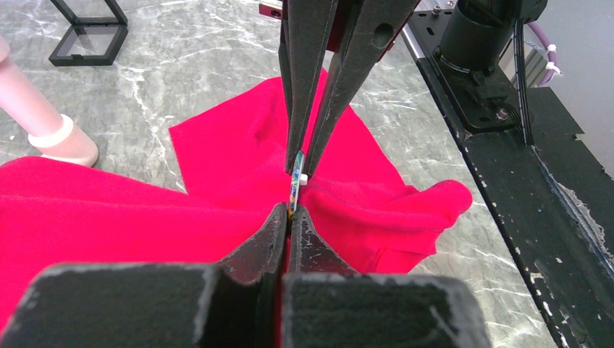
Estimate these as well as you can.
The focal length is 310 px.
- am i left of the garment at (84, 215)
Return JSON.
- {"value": false}
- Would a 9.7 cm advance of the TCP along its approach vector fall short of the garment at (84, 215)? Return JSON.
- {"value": false}
